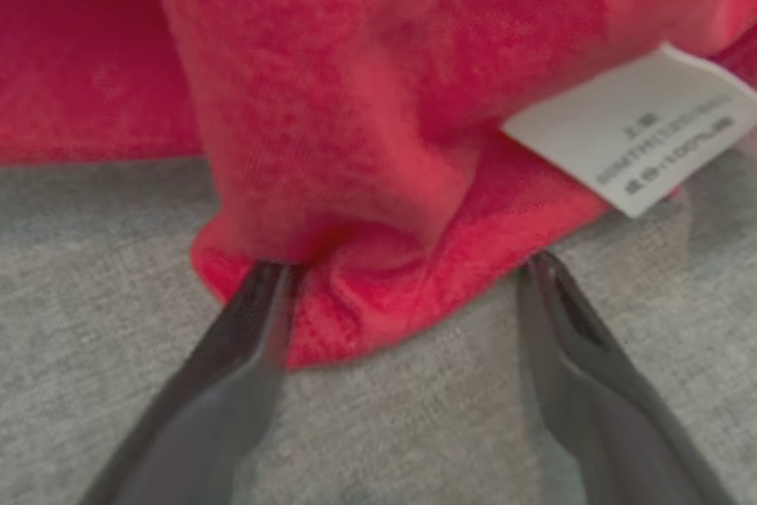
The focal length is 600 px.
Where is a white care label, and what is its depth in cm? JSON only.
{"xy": [642, 129], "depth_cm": 8.5}
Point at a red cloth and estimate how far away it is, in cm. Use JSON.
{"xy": [365, 303], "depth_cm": 9.2}
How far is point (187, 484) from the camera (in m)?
0.07
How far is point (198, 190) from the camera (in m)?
0.10
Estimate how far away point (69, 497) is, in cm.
8.1
